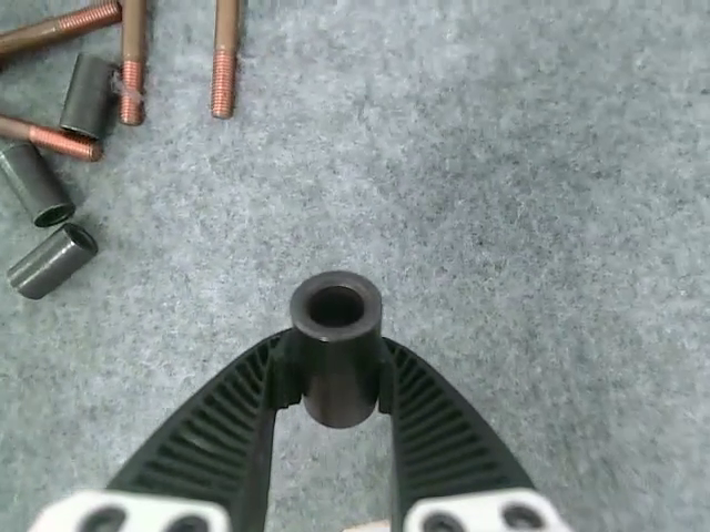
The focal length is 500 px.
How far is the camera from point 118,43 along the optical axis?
235mm

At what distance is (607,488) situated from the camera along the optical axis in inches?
8.34

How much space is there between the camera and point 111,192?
233mm

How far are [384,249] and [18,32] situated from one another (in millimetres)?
195

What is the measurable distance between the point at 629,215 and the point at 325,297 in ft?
0.544

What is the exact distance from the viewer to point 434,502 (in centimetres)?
7.6

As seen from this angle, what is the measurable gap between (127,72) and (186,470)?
0.667 feet

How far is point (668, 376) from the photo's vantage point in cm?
21.2

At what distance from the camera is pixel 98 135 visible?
22.5 cm

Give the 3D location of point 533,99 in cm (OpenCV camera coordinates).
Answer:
(7.3, -7.3, 22.0)

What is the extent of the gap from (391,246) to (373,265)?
0.012 metres

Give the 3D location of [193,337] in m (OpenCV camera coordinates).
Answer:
(-0.078, 0.032, 0.228)

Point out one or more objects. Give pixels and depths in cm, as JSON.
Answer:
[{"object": "dark cylindrical metal sleeve", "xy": [335, 345], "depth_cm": 9.7}]

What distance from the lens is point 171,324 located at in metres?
0.229

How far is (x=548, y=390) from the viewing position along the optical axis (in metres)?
0.215
